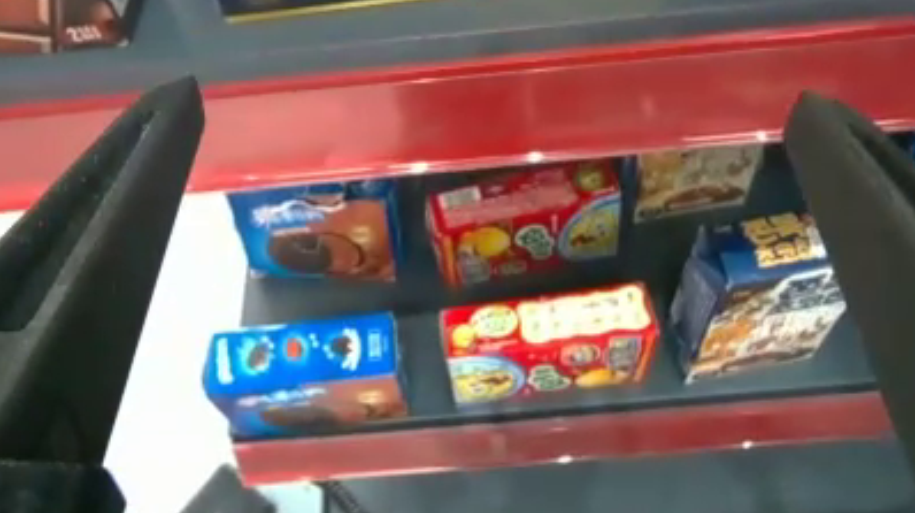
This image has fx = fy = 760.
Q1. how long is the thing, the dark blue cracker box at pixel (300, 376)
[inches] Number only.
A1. 5.2

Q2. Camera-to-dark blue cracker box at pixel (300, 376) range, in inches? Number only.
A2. 19.9

